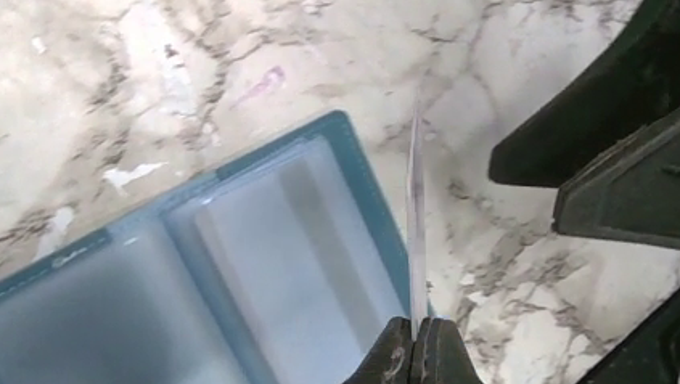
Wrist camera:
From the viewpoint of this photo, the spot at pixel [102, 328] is 213 mm away.
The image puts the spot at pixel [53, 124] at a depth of 224 mm.
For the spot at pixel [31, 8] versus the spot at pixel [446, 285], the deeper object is the spot at pixel [446, 285].
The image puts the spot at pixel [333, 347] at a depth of 257 mm.
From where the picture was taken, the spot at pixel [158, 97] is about 243 mm away.
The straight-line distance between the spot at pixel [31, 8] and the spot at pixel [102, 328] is 96 mm.
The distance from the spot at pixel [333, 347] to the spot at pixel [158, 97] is 105 mm.
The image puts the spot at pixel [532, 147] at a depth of 250 mm.
